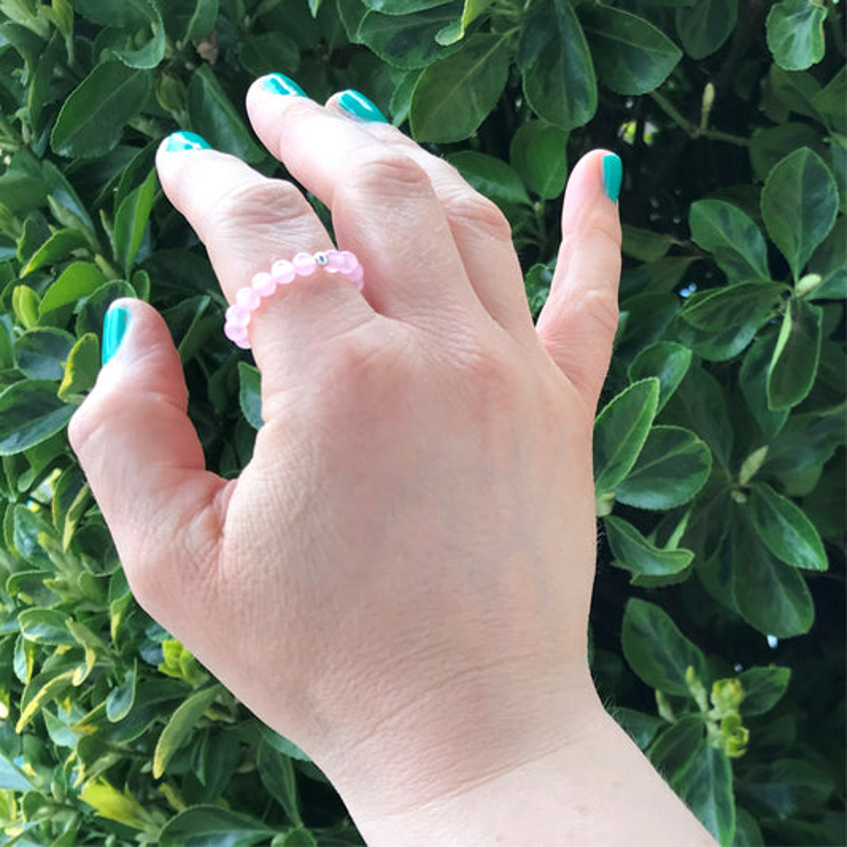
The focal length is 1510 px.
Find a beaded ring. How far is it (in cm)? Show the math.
Location: (283, 278)
Edge pixels: (226, 318), (348, 251)
Apparent size = sqrt((348 - 226)^2 + (318 - 251)^2) = 139 px
Actual size: about 2.3 cm
Depth = focal length * actual size / apparent size = 1510 * 2.3 / 139 = 25.0 cm
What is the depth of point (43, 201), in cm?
31.2
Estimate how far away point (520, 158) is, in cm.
31.3
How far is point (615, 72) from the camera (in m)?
0.301
